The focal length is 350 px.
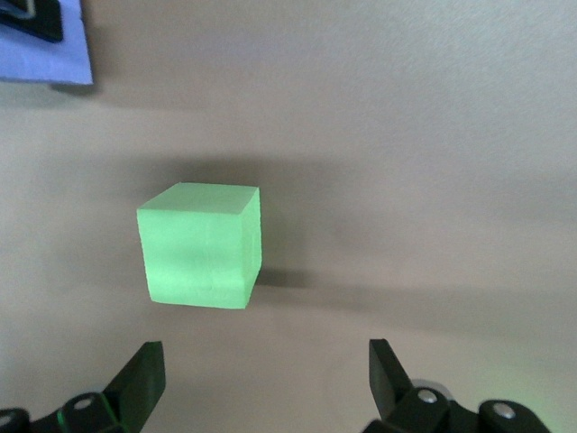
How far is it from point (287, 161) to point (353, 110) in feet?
0.170

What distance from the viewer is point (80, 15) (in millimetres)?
208

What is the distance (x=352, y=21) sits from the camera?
19.4 centimetres

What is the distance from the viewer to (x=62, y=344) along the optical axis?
31.7 cm

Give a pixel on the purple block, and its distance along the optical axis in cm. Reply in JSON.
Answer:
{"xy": [41, 53], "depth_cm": 18.4}

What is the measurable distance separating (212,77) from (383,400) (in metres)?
0.196

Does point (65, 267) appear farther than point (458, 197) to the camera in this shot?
Yes

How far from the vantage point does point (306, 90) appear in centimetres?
21.0

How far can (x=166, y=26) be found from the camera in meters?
0.209

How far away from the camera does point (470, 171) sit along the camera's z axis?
8.39 inches

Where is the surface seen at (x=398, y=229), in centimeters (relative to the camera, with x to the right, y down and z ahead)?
(7.2, 0.8, 23.2)

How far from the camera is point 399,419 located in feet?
0.302

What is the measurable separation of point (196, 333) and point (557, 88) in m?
0.296

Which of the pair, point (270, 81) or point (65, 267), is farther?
point (65, 267)

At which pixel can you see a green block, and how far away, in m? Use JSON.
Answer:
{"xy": [201, 244], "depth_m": 0.188}

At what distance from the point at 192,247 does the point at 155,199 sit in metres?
0.040

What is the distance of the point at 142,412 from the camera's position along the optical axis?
0.418ft

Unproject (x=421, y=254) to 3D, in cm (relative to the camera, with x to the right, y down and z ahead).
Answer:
(8.9, 2.5, 23.6)
